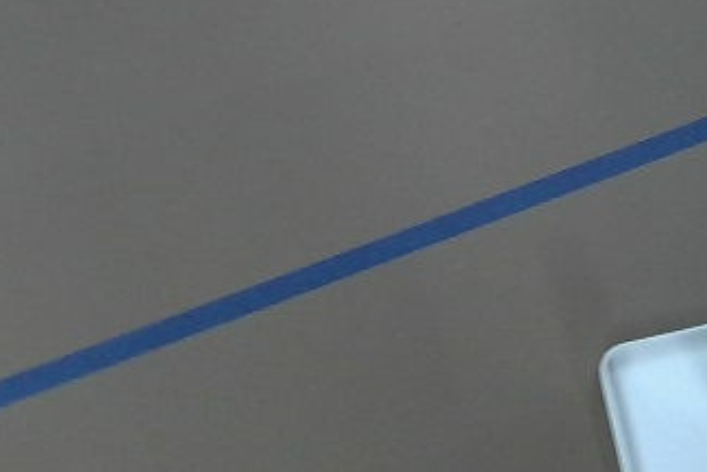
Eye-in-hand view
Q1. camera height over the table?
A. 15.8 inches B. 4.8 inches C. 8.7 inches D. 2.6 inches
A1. A

